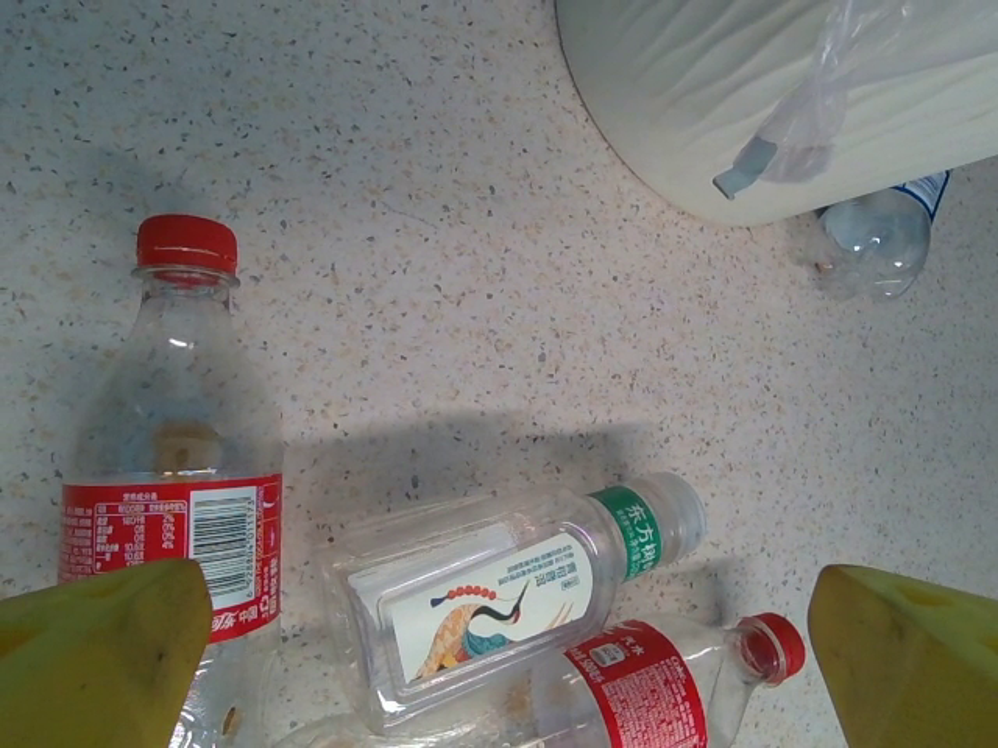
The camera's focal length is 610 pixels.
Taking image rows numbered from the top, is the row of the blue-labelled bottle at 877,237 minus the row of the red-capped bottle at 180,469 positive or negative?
Negative
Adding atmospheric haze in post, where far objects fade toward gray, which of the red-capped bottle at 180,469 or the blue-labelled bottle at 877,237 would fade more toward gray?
The blue-labelled bottle
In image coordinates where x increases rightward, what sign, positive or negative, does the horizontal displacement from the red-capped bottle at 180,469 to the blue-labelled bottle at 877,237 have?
Positive
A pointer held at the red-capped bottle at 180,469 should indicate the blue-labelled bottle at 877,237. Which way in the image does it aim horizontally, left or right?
Right
